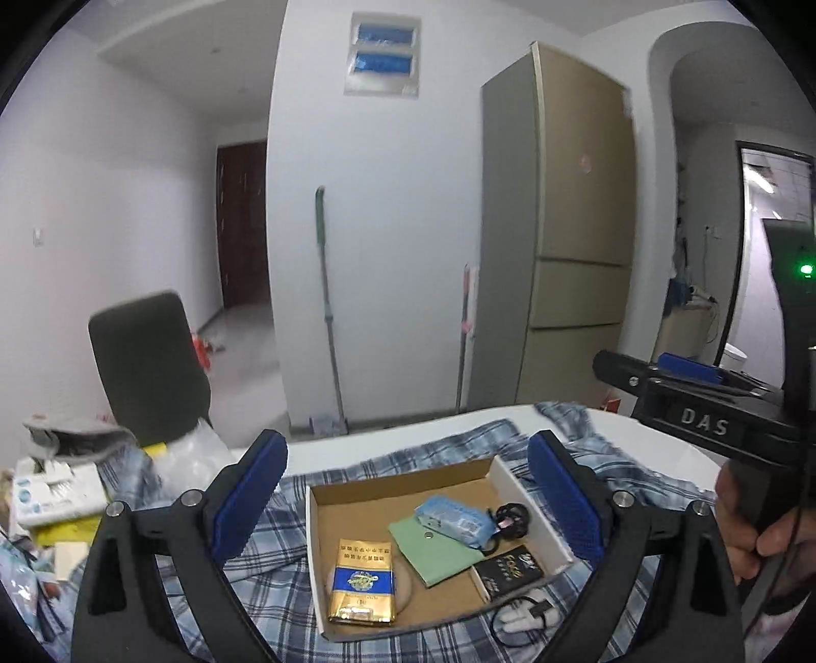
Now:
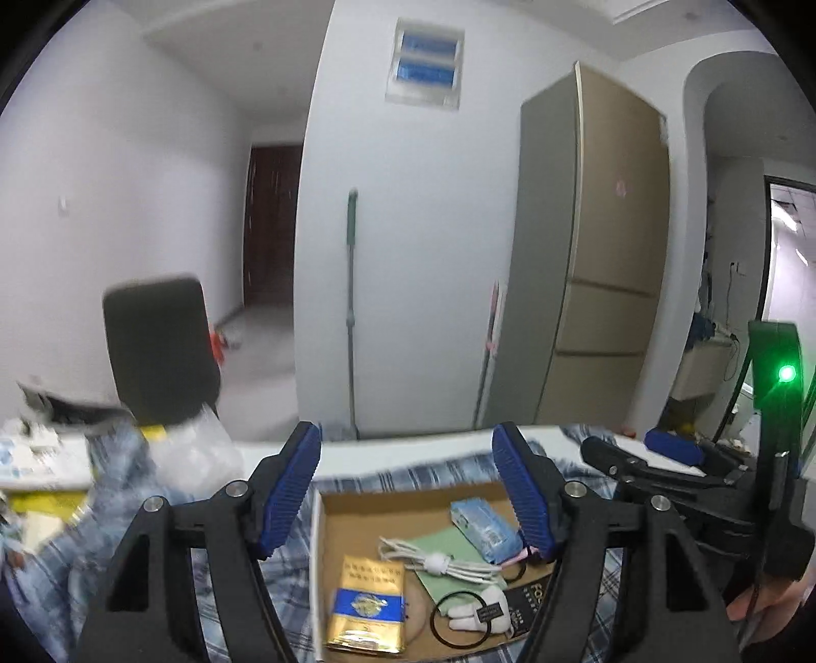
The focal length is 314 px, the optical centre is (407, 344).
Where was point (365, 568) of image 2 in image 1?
[358, 548]
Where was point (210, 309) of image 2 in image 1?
[192, 317]
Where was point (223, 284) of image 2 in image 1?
[201, 291]
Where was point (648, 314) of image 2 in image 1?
[621, 285]
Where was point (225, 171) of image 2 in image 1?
[192, 177]
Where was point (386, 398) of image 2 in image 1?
[371, 387]
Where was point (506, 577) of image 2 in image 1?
[483, 550]
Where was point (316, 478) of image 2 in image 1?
[305, 473]
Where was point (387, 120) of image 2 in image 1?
[348, 114]
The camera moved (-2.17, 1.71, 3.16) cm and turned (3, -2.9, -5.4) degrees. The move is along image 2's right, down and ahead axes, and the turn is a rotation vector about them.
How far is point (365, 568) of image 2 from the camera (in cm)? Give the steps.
Same point in image 1: (358, 548)
Lens distortion: too large to triangulate
Estimated depth ≈ 20.9 cm
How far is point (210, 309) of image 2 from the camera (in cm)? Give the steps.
Same point in image 1: (192, 317)
Lens distortion: too large to triangulate
Estimated depth ≈ 279.2 cm
